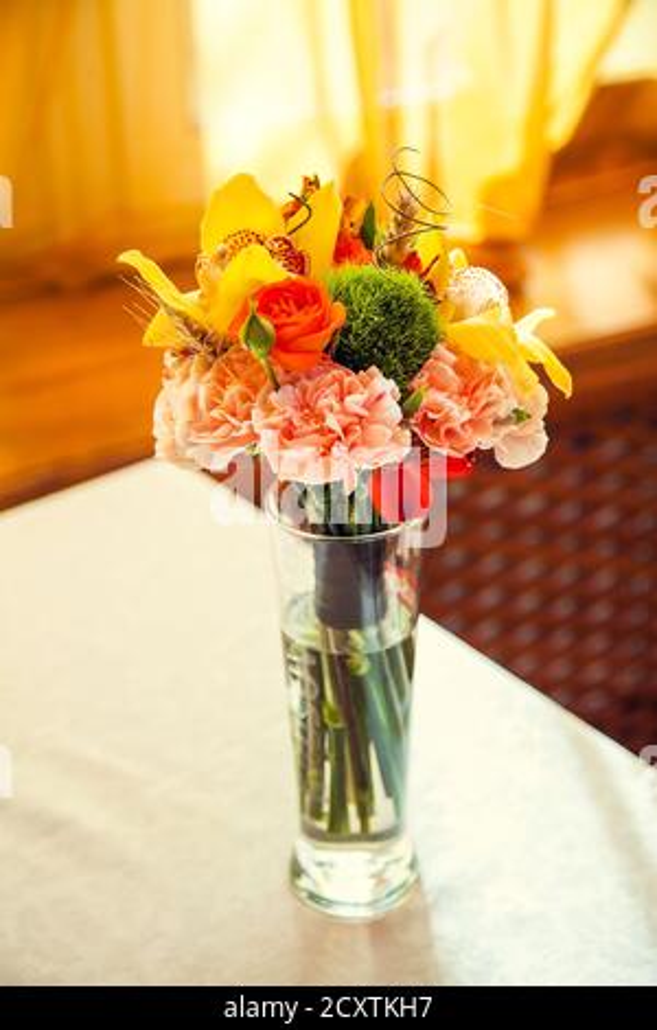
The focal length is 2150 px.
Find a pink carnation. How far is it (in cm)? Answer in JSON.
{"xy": [331, 426], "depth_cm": 93.8}
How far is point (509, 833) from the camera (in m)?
1.151
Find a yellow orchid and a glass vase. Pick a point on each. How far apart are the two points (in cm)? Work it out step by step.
Yellow orchid: pixel (241, 264), depth ~ 95.0 cm
Glass vase: pixel (351, 708), depth ~ 104.4 cm
Difference in the image plane ~ 21.1 cm
Depth difference = 104.4 - 95.0 = 9.4 cm
Straight-line distance = sqrt(difference in the image plane**2 + depth difference**2) = sqrt(21.1**2 + 9.4**2) = 23.1 cm
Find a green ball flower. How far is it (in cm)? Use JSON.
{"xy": [384, 321], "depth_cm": 95.2}
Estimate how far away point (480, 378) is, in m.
0.969
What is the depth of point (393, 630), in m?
1.052
